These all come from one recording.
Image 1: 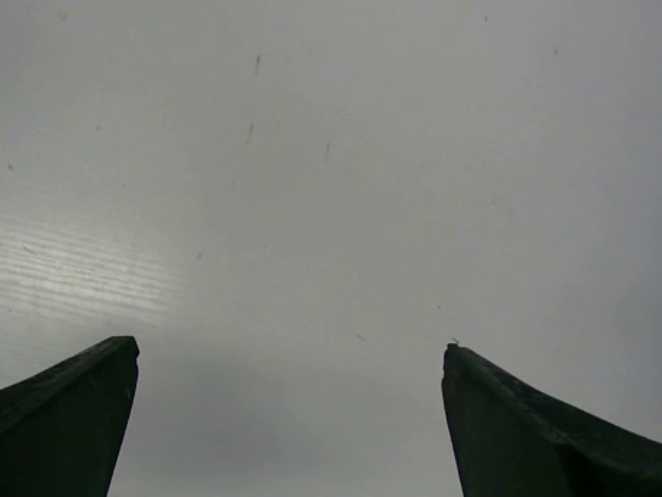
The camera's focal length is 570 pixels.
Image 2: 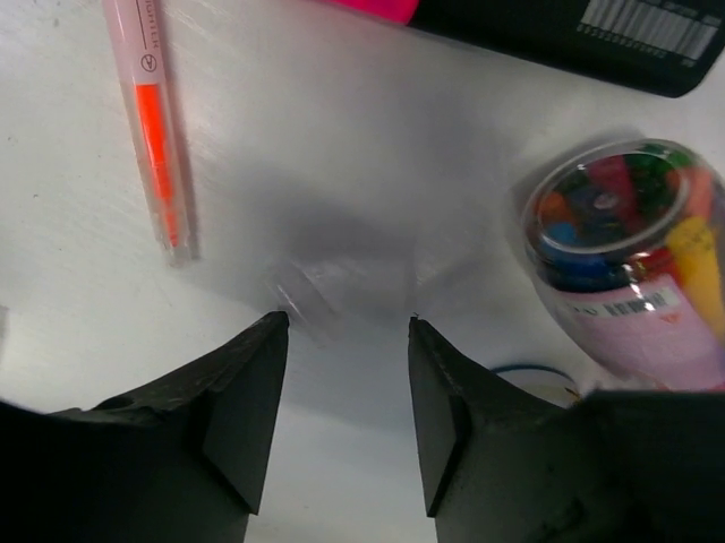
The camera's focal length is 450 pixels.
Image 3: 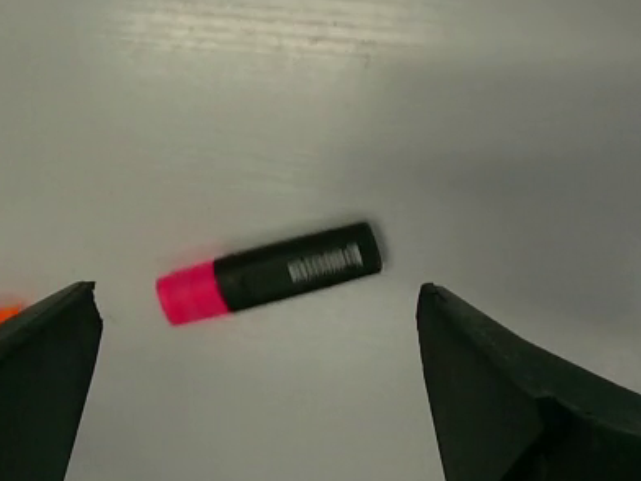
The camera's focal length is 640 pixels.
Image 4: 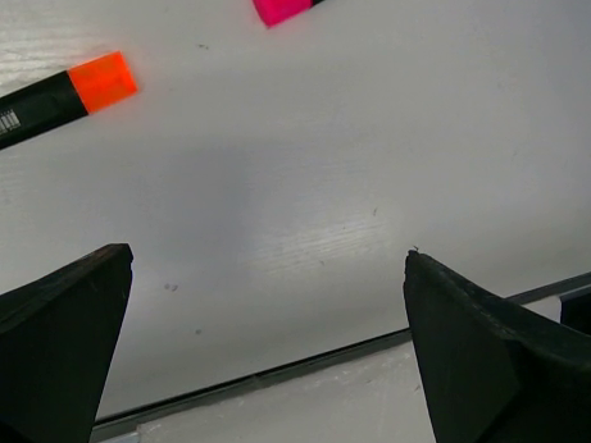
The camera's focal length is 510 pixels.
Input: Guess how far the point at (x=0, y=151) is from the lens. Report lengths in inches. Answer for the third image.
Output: 12.4 inches.
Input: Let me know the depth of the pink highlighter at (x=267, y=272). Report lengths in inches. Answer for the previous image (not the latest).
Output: 11.3 inches.
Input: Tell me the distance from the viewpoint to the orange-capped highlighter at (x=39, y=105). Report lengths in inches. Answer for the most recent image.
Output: 10.7 inches.
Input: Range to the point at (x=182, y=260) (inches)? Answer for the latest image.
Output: 13.5 inches.
